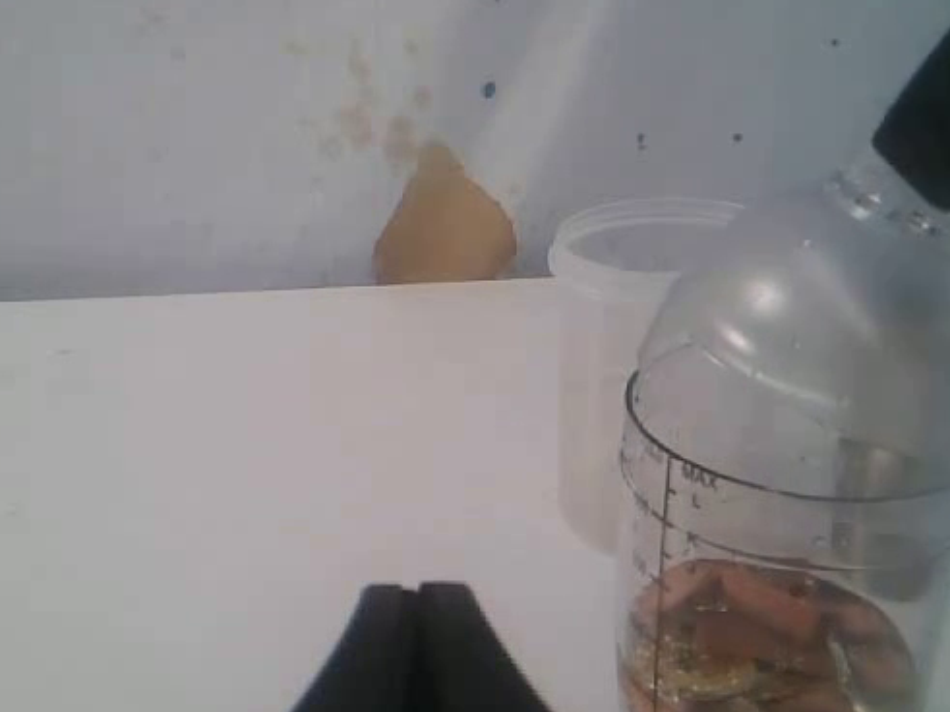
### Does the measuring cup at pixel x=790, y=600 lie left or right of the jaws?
For the measuring cup at pixel x=790, y=600, it's right.

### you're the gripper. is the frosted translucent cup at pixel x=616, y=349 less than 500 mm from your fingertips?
Yep.

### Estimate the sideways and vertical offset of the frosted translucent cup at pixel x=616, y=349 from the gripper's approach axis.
You'd move 84 mm to the right and 48 mm down.

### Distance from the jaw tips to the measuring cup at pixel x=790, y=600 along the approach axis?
I'd say 104 mm.

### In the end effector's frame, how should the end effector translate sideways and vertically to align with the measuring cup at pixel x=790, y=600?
Aligning the claw with the measuring cup at pixel x=790, y=600 in the gripper frame takes 96 mm to the right and 63 mm down.

